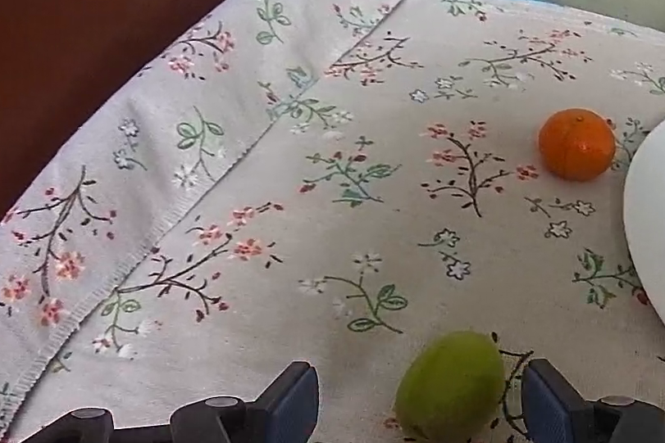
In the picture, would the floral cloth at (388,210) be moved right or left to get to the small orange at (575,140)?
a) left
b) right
b
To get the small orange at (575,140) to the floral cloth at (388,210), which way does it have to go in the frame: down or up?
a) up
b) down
b
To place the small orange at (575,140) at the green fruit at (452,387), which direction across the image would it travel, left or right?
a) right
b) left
b
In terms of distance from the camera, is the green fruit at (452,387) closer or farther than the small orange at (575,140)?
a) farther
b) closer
b
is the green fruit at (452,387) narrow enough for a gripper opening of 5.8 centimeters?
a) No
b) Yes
b
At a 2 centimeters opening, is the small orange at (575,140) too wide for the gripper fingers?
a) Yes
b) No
a
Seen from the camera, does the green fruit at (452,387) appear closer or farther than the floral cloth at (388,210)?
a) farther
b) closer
b
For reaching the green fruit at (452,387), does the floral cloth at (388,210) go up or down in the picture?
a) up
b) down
b
